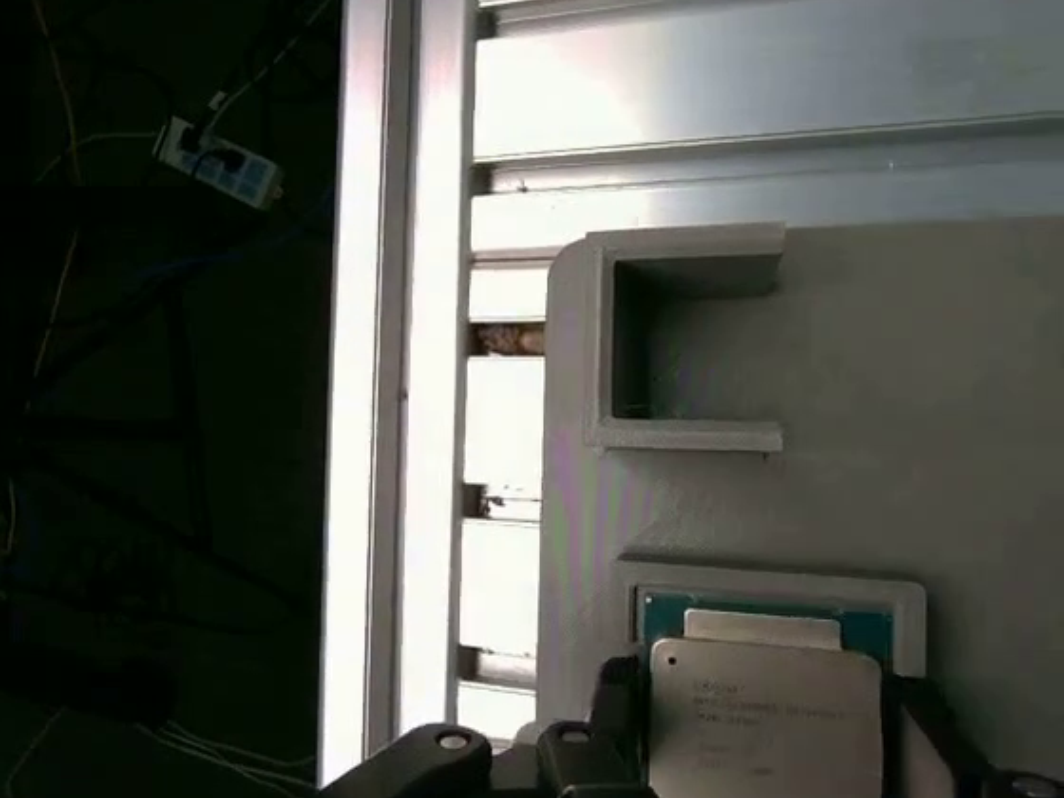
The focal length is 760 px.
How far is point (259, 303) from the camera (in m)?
0.946
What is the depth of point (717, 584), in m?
0.123
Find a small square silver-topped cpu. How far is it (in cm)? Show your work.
Pixel: (766, 732)
Opposite edges: (650, 746), (882, 746)
Span in the image = 882 - 650 = 232 px
Physical span ~ 3.6 cm
Distance from the camera = focal length * physical span / span in the image = 760 * 3.6 / 232 = 11.8 cm
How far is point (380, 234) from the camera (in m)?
0.152
